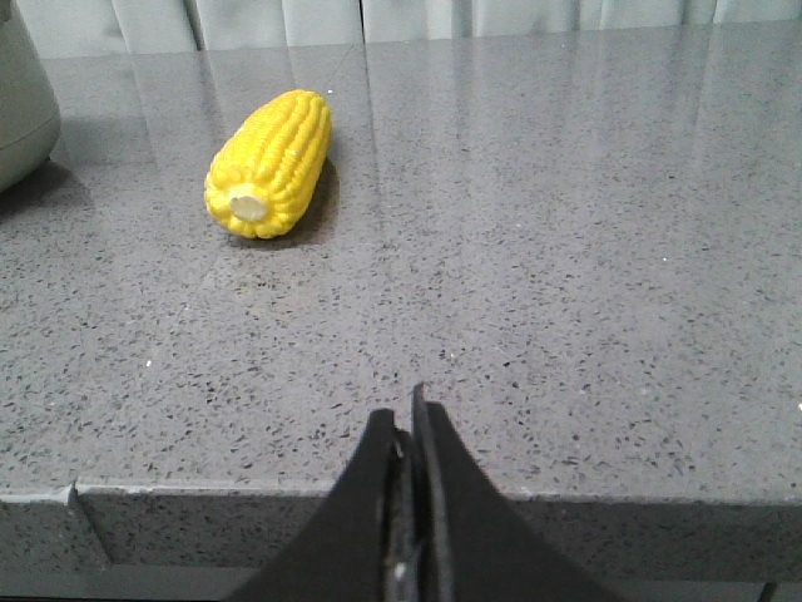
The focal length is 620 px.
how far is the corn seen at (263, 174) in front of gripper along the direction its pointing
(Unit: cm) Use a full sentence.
The fingertips would come level with the corn seen at (263, 174) after a forward move of 19.4 centimetres.
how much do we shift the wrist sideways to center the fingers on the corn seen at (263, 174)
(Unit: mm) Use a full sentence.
To line the gripper up with the corn seen at (263, 174), it needs to move 67 millimetres to the left.
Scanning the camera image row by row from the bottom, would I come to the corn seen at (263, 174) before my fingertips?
No.
